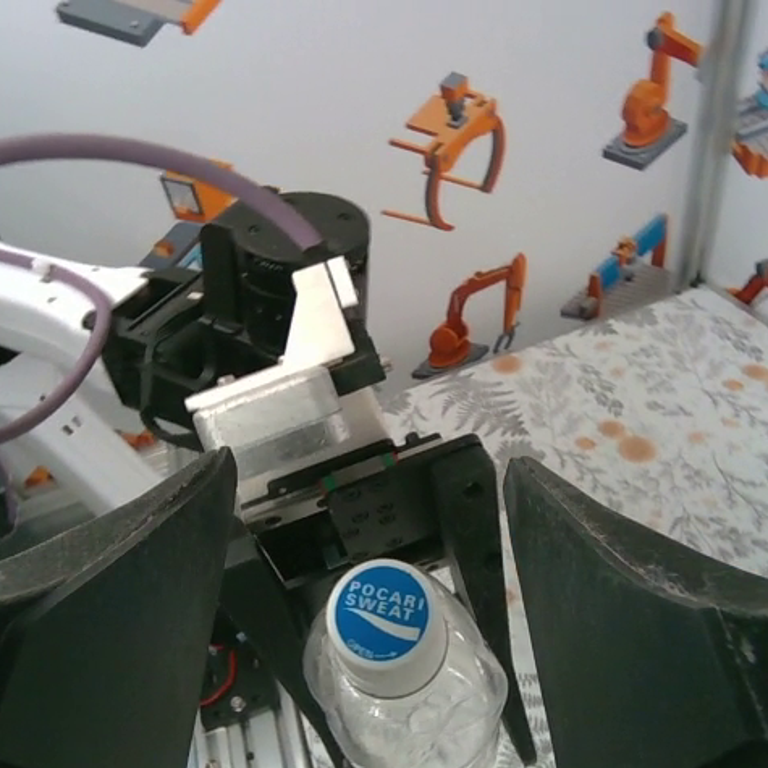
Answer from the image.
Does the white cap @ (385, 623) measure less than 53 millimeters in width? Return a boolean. True
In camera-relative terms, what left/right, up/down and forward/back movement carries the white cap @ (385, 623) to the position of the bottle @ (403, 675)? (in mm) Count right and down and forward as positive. [4, 11, -4]
